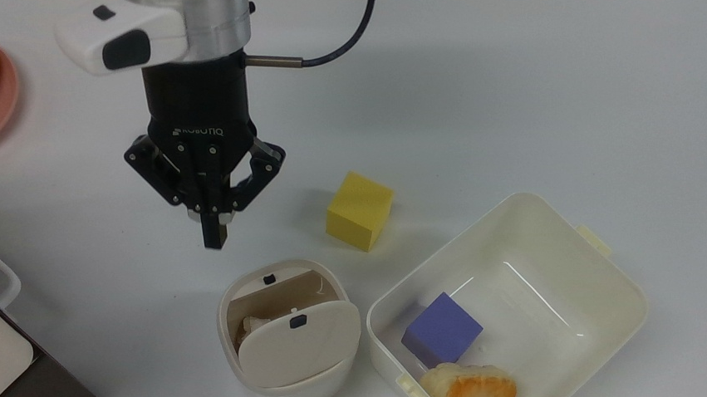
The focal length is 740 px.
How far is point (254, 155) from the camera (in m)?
0.578
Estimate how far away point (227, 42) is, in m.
0.504
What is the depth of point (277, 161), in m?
0.575
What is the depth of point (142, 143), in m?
0.588
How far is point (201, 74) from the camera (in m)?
0.512
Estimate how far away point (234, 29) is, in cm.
50.4
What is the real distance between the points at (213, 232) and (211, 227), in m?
0.005
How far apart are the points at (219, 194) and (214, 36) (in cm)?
14.4
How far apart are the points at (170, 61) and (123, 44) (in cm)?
4.6
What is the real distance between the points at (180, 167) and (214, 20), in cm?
13.5
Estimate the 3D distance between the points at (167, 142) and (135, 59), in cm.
10.4
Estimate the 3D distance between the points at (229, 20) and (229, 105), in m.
0.065
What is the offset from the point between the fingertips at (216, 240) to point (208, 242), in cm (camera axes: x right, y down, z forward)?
-0.4, 0.1, -1.2
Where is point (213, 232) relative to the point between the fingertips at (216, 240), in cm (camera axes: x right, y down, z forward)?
0.0, -0.7, -1.9
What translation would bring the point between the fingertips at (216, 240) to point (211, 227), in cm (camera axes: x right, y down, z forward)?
-0.1, -1.1, -2.0
